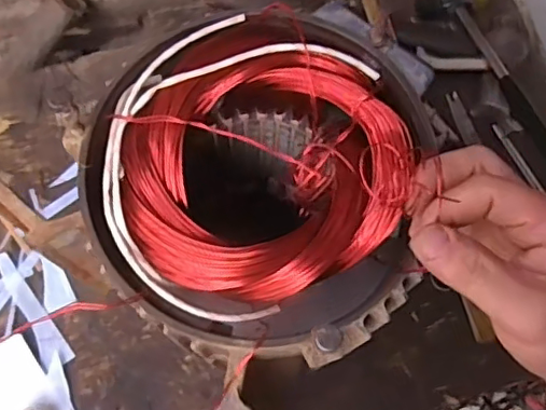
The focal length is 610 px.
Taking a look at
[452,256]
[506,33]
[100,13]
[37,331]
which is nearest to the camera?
[452,256]

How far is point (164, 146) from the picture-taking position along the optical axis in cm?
38.1

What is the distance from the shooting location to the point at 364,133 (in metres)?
0.378

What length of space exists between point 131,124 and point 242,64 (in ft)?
0.260

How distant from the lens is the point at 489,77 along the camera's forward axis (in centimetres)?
65.4

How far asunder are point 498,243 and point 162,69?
8.89 inches

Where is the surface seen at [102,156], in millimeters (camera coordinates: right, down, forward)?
(-104, -29, 373)

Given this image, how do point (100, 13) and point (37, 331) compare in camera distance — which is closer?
point (37, 331)

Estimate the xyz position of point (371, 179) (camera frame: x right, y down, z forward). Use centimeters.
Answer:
(5.9, -1.5, 37.2)

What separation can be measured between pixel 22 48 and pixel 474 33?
2.033 feet

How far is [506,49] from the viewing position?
0.668 meters

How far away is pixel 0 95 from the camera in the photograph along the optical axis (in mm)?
658

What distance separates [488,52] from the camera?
0.646 meters

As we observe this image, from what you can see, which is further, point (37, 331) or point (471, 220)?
point (37, 331)

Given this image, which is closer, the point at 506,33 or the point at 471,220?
the point at 471,220

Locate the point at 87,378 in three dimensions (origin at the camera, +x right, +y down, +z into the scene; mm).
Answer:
(-185, 172, 599)

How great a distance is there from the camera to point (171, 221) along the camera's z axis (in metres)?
0.367

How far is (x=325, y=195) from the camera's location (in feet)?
1.221

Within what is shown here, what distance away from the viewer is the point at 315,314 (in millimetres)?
411

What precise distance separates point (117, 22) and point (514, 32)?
597mm

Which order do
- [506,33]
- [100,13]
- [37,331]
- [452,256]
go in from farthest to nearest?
1. [100,13]
2. [506,33]
3. [37,331]
4. [452,256]

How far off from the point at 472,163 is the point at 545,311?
0.085 m

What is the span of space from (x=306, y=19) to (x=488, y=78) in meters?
0.313
